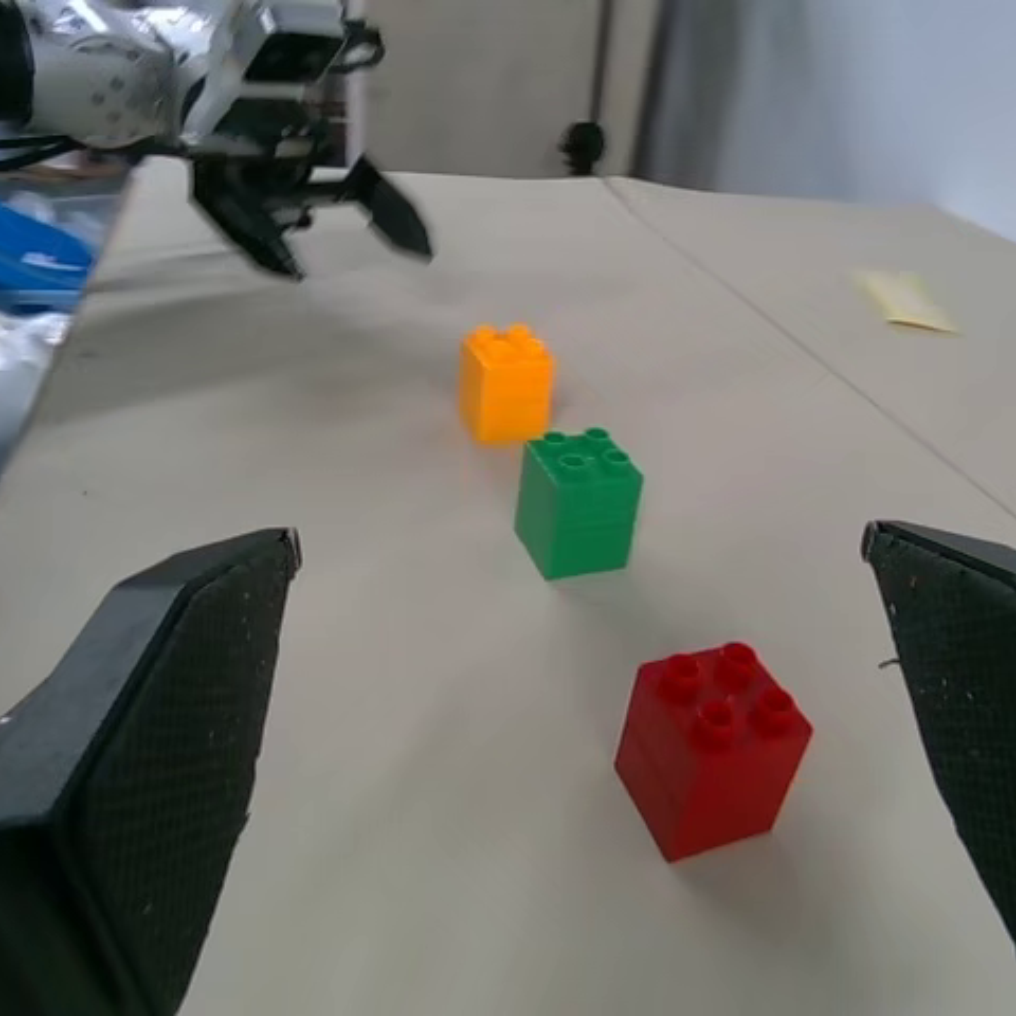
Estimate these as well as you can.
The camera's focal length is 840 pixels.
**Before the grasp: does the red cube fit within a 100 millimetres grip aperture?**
yes

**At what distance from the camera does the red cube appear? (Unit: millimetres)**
186 millimetres

